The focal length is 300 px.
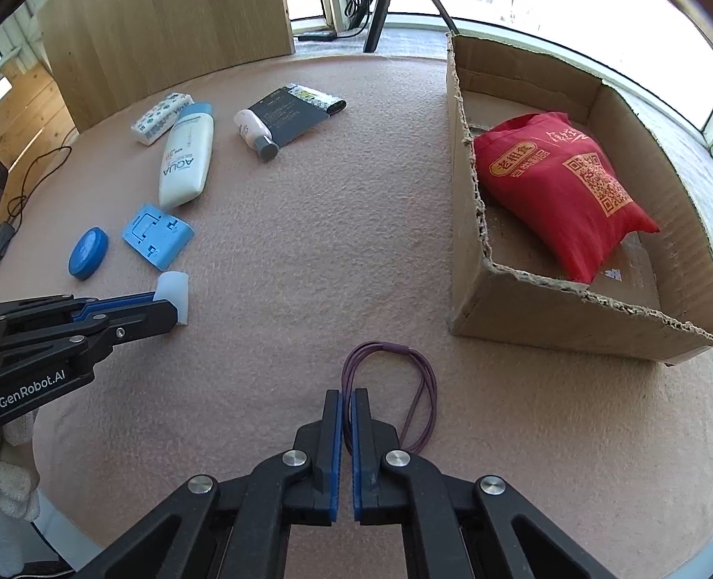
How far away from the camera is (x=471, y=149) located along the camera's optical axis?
0.105 m

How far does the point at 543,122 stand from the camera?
15.0 cm

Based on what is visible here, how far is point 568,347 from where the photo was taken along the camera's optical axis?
4.72 inches

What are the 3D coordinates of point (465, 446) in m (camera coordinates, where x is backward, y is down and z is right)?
(-0.117, 0.069, 0.050)

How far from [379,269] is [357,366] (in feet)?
0.172

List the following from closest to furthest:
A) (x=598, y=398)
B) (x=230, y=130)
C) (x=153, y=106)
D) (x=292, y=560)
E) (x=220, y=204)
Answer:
(x=292, y=560) → (x=598, y=398) → (x=220, y=204) → (x=230, y=130) → (x=153, y=106)

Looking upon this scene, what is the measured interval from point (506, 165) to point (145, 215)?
25.8 cm

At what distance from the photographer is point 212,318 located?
0.157 meters

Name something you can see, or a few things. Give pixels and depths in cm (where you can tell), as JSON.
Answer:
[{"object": "purple hair tie", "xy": [396, 382]}, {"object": "cardboard box", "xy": [542, 313], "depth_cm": 9.7}]

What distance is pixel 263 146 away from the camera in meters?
0.199

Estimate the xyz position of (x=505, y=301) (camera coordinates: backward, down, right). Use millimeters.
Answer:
(-97, 3, 52)

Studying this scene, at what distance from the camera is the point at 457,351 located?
0.449 ft

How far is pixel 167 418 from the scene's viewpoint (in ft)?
0.433

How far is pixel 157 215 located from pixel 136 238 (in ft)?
0.081

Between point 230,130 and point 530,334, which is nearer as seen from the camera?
point 530,334

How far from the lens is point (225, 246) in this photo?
0.178 metres

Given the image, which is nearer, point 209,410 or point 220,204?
point 209,410

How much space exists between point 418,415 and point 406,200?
0.123m
